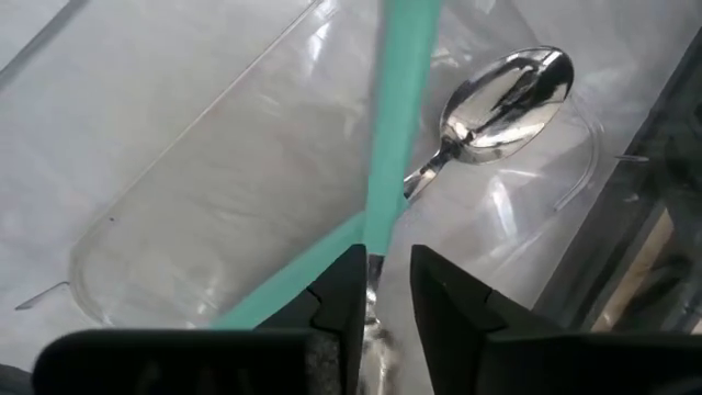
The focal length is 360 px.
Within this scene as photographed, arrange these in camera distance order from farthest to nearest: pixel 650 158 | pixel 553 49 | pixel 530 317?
1. pixel 650 158
2. pixel 553 49
3. pixel 530 317

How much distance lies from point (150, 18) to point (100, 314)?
128mm

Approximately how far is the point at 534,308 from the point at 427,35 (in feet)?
0.49

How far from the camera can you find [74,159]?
0.14m

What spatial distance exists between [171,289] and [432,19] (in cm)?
16.4

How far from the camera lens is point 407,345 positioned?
0.18 m

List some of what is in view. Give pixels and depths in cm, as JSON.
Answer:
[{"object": "teal-handled spoon", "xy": [397, 122], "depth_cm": 15.2}, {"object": "teal handle", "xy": [405, 88], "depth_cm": 15.0}]

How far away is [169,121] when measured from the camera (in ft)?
0.48

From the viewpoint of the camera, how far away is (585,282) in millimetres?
177

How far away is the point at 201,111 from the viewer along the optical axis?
0.15 m

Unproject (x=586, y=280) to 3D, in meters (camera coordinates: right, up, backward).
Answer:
(0.117, -0.040, -0.177)

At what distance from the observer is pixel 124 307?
0.16 m

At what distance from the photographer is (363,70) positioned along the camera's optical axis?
0.15m

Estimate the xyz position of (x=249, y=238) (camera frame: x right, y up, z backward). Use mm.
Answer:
(-47, -17, -160)

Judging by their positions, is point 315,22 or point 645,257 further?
point 645,257

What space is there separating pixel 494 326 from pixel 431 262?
1.20 inches

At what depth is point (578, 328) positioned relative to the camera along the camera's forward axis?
0.18 metres

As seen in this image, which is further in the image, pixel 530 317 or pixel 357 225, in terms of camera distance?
pixel 357 225
